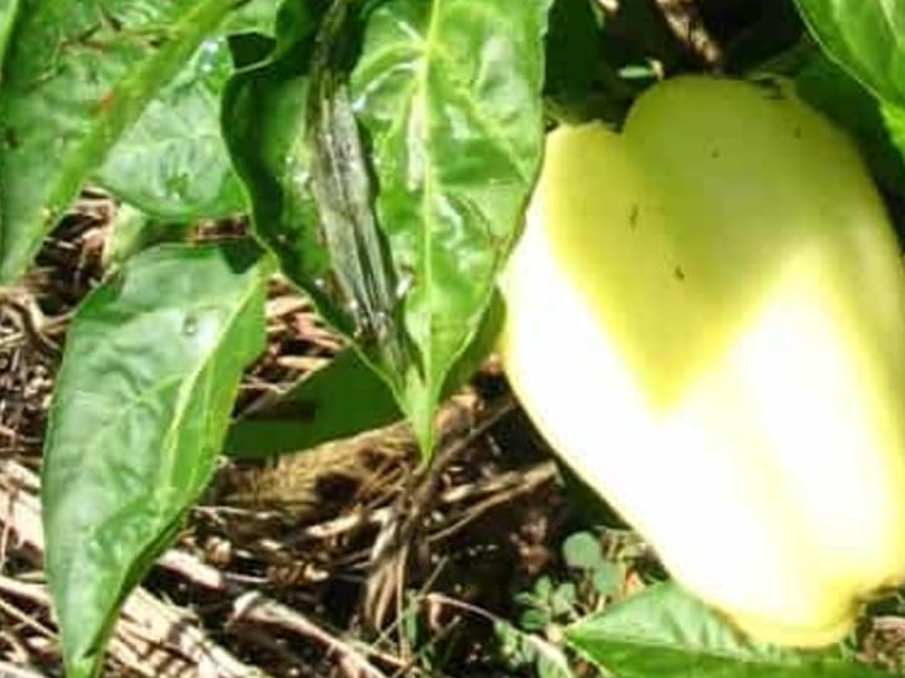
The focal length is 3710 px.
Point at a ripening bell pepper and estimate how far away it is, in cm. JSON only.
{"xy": [731, 351], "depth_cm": 77.6}
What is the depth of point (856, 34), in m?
0.759
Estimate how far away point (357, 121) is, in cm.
72.3
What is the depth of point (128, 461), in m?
0.775
